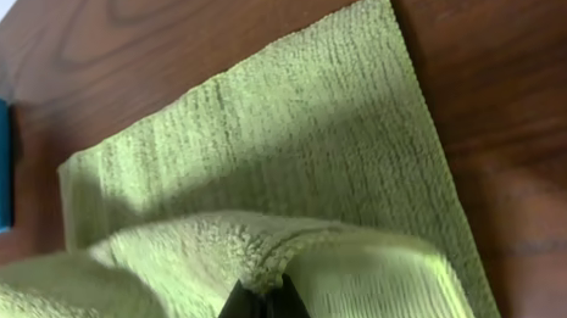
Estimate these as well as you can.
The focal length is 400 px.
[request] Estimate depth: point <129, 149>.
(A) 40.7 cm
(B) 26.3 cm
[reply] (B)
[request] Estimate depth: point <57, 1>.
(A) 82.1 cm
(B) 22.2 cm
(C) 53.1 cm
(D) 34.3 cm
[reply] (D)
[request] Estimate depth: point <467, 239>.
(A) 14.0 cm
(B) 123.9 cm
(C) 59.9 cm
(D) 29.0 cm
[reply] (A)
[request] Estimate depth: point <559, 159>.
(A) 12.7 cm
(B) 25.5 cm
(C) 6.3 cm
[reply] (A)
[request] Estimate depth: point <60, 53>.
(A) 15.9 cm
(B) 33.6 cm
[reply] (B)
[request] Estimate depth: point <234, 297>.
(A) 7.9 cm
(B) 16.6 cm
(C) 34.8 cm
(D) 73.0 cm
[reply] (A)
